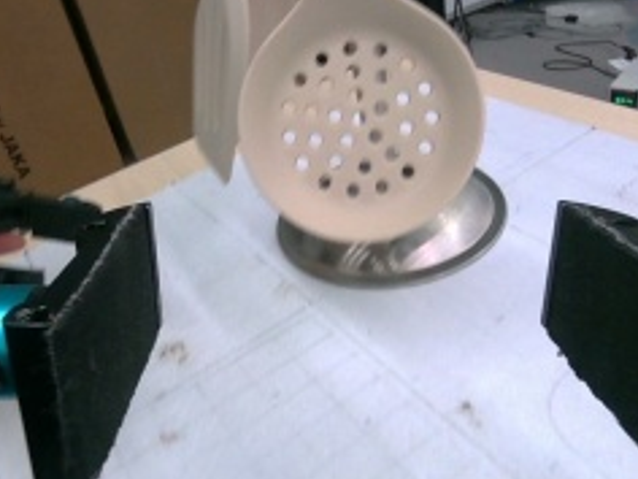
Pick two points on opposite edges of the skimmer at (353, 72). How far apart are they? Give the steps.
True size ≈ 9.8 cm
Edge pixels: (266, 39), (483, 123)
Size in pixels = √((483 − 266)² + (123 − 39)²) = 233 px
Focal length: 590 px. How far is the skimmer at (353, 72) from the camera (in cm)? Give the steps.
Distance = focal length × true size ÷ size in pixels = 590 × 9.8 ÷ 233 = 24.8 cm
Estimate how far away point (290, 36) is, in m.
0.253
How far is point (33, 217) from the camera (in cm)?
31.2
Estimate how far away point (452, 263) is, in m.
0.331
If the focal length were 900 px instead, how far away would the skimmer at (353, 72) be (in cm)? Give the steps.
Distance = focal length × true size ÷ size in pixels = 900 × 9.8 ÷ 233 = 37.9 cm
